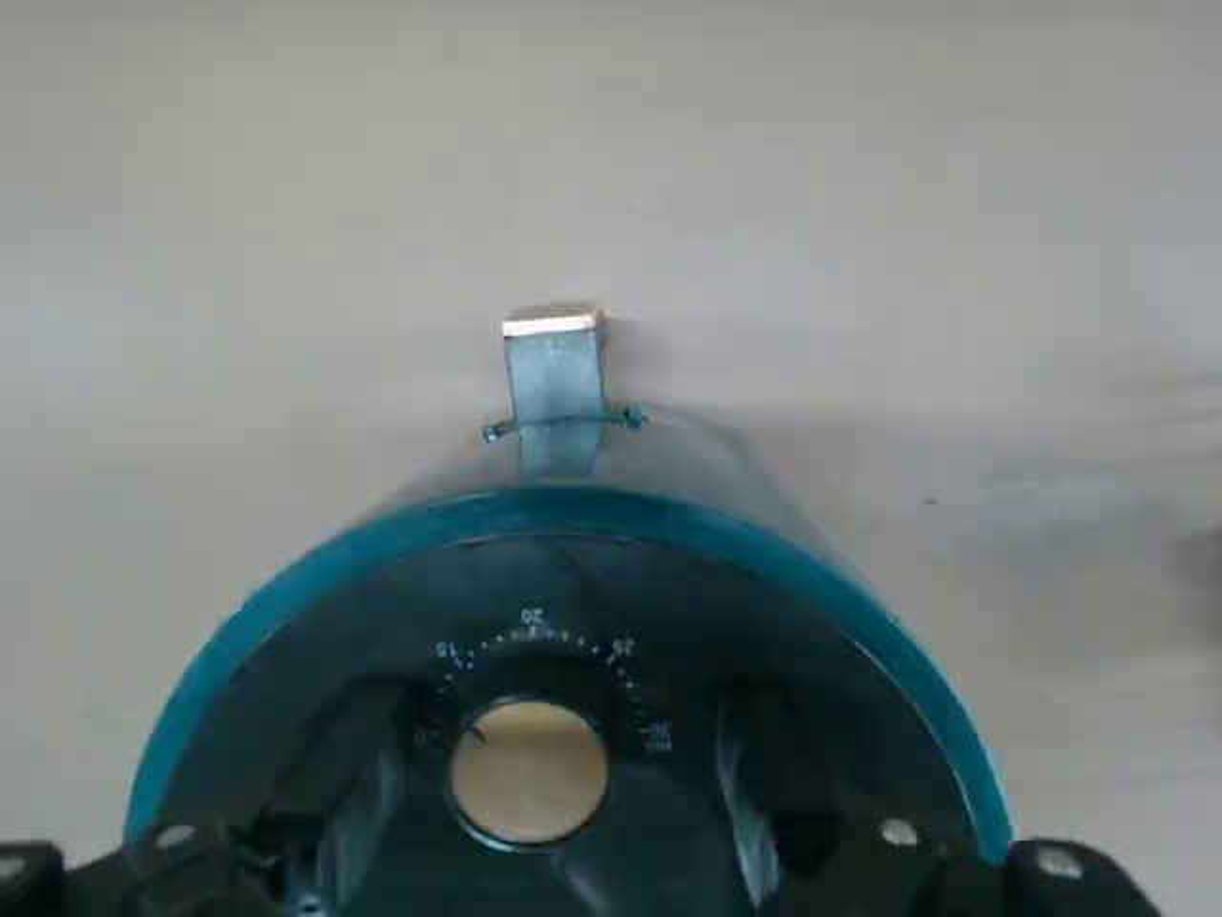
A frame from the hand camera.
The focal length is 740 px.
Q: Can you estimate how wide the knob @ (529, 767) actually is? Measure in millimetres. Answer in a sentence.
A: The span of the knob @ (529, 767) from edge to edge is 31 mm.
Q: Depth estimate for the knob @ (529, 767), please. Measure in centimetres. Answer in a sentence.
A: In this image, the depth of the knob @ (529, 767) is roughly 14.2 cm.
